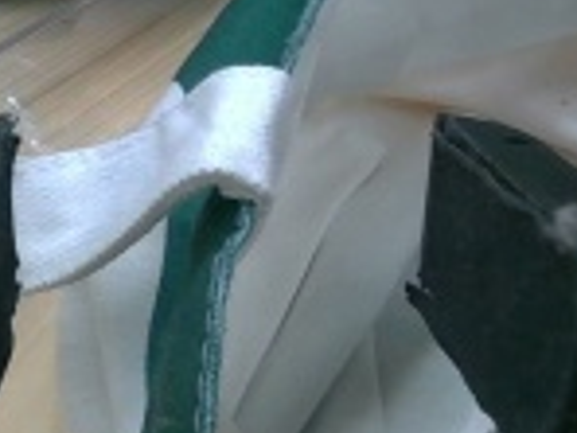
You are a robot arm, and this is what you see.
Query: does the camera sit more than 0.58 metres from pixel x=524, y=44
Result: no
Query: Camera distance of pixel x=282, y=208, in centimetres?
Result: 29.3 centimetres
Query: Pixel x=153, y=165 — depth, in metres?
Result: 0.131 metres
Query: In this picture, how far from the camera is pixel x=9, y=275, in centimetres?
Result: 9.4 centimetres
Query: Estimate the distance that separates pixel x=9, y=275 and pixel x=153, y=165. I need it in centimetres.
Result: 4.1 centimetres
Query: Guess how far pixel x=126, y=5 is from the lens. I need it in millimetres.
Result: 380 millimetres
